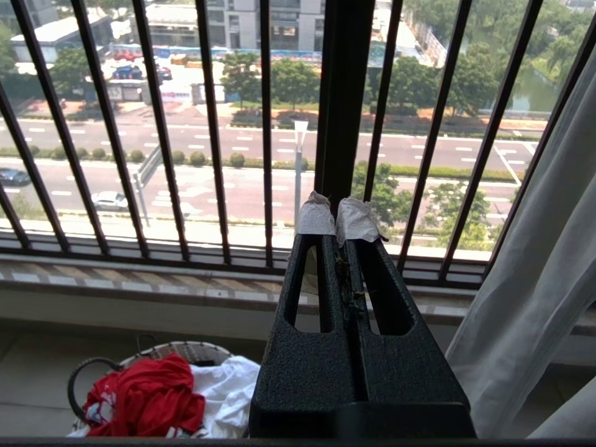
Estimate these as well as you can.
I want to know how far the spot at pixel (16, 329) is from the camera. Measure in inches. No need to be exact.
56 in.

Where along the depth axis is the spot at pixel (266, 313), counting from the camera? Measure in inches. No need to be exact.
47 in.

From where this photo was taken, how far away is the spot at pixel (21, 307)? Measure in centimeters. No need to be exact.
133 cm.

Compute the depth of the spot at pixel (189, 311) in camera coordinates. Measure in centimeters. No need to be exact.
124 cm.

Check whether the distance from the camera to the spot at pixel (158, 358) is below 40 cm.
No.

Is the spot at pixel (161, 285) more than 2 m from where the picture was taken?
No.

